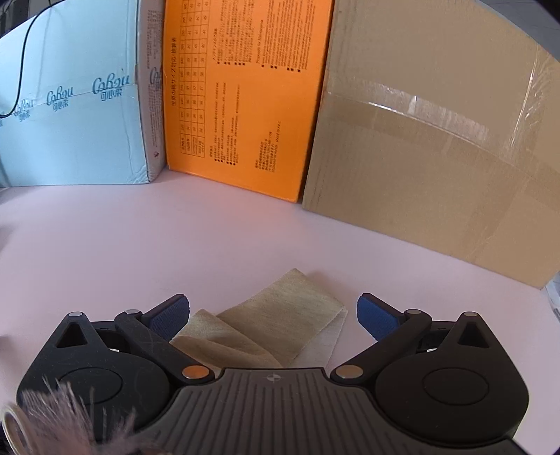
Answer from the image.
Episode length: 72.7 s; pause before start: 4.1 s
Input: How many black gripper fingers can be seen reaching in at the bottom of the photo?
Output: There are two black gripper fingers.
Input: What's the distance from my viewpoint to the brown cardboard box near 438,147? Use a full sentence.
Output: Seen from the camera, the brown cardboard box near 438,147 lies at a depth of 0.21 m.
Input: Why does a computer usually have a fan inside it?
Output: A fan moves air through the computer to keep its parts from overheating.
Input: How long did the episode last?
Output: The episode lasted 72.7 seconds.
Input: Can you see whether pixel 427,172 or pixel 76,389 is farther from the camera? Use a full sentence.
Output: As for pixel 427,172 and pixel 76,389, the farther away is pixel 427,172.
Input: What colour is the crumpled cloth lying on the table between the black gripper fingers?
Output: Tan
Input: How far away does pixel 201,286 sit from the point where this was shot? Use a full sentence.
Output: Pixel 201,286 sits 0.22 m from the camera.
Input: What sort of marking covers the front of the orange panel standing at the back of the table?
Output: It is covered with rows of small dark printed characters.
